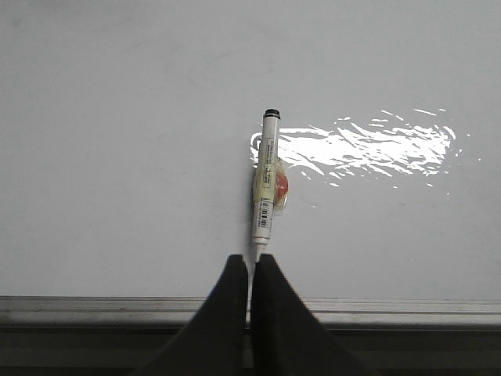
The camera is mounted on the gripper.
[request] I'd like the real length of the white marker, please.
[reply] 119mm
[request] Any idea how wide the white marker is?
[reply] 17mm
